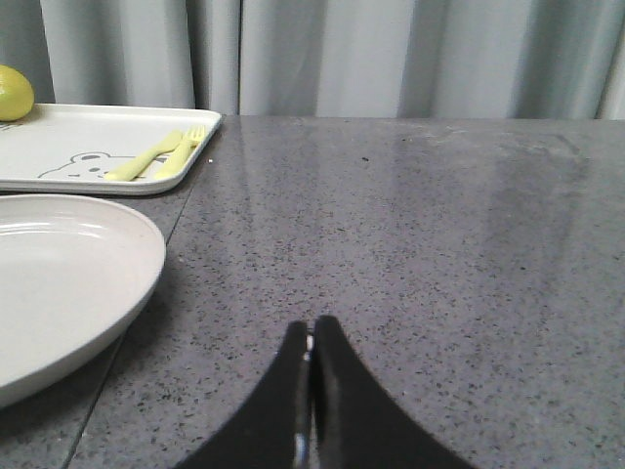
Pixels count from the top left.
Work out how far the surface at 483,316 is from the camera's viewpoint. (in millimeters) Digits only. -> 271
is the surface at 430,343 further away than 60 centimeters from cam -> No
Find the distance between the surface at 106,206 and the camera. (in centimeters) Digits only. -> 32.5
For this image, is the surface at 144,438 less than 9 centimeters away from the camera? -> No
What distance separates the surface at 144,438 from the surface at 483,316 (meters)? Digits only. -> 0.185
